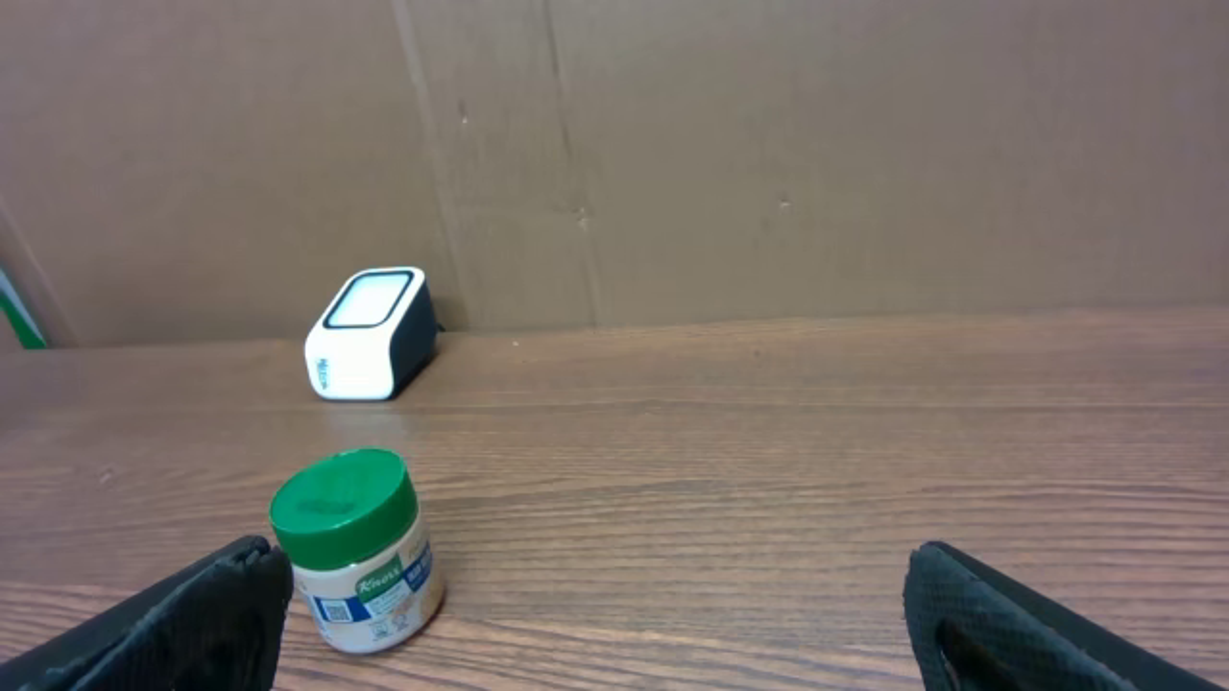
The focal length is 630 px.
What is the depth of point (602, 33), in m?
0.544
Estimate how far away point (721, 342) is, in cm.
59.3
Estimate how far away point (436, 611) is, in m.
0.335
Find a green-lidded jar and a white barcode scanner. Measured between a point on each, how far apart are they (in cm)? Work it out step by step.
Green-lidded jar: pixel (342, 509), depth: about 29.0 cm
White barcode scanner: pixel (369, 348), depth: about 55.5 cm
Gap in the image plane: about 11.5 cm
Depth gap = 55.5 - 29.0 = 26.5 cm
Distance = sqrt(gap in the image plane^2 + depth gap^2) = sqrt(11.5^2 + 26.5^2) = 28.9 cm
